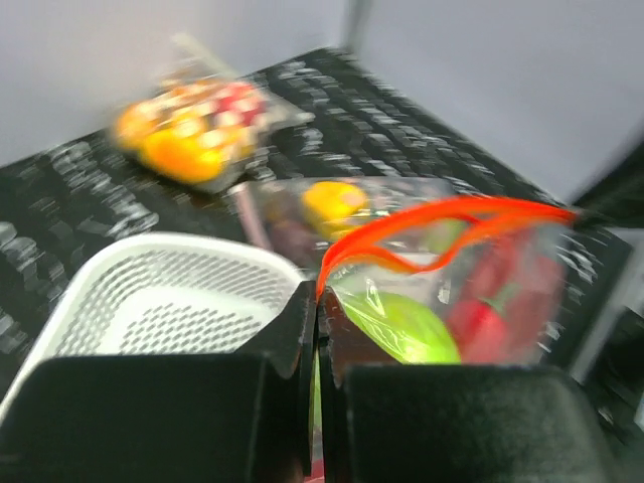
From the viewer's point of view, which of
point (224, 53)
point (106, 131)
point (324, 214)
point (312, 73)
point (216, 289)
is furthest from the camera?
point (312, 73)

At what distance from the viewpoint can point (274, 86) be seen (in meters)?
0.766

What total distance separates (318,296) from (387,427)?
0.097m

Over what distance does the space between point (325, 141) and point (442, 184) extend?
0.221m

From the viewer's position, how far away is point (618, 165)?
249 millimetres

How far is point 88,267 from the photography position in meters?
0.391

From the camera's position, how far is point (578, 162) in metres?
0.708

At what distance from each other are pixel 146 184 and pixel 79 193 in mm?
88

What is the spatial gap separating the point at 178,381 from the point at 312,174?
621 millimetres

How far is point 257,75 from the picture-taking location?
77.6 centimetres

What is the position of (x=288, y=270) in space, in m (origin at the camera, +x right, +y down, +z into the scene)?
(-0.038, 0.027, 0.430)

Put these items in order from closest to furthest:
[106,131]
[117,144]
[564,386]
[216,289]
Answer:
[564,386] → [216,289] → [117,144] → [106,131]

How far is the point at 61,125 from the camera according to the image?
0.578m

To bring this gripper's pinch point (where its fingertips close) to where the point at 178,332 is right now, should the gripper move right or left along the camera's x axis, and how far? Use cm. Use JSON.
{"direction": "left", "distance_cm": 16.5}

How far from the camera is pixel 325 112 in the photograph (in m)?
0.745

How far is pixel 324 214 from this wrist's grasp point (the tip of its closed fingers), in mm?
379

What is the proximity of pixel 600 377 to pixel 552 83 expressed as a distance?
1.594ft

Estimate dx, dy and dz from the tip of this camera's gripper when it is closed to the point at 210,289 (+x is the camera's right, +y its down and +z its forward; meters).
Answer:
(-0.135, 0.034, 0.328)

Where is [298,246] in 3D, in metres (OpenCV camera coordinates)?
(-0.032, 0.001, 0.498)

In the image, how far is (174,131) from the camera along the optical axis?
1.805ft

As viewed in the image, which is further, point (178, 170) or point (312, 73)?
point (312, 73)

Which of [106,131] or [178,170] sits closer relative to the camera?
[178,170]

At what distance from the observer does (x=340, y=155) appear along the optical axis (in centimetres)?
67.9

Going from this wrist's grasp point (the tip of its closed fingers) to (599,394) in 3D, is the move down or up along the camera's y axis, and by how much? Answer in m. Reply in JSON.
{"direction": "down", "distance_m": 0.169}

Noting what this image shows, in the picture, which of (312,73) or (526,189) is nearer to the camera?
(526,189)

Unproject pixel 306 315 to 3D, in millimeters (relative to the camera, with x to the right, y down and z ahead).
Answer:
(-5, 19, 107)

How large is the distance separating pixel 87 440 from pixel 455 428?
0.094 feet
